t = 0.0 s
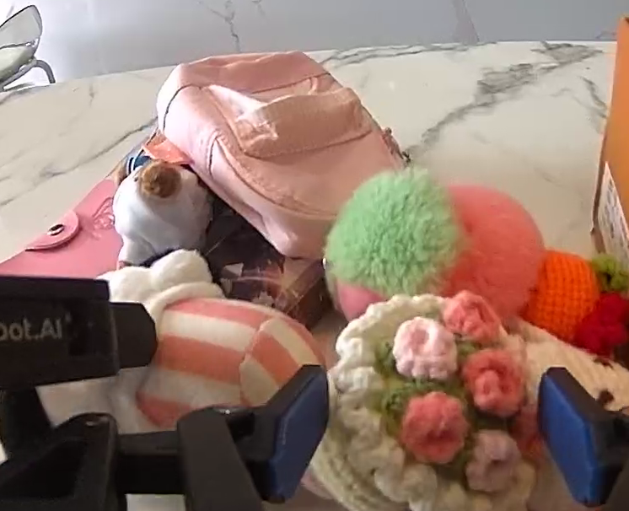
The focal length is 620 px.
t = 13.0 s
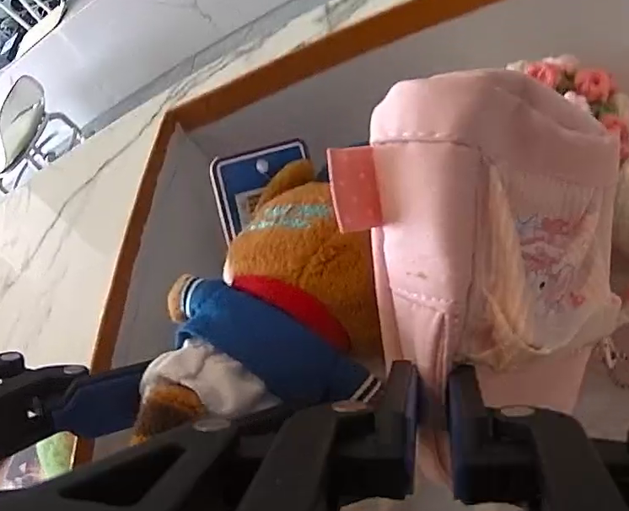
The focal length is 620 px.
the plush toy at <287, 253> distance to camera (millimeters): 192
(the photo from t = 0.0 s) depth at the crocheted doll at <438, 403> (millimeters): 148
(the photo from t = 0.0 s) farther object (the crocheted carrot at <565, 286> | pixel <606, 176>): pixel <606, 176>
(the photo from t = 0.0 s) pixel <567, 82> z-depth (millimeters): 435
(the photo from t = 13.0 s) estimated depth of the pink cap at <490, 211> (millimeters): 132
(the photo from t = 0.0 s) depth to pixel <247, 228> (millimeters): 292
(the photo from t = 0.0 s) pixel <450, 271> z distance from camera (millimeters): 202
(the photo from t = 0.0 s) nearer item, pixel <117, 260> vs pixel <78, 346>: pixel <78, 346>
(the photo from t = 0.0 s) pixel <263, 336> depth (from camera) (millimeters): 189
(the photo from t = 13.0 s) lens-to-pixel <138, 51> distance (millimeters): 1668
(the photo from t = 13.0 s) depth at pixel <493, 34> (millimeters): 253
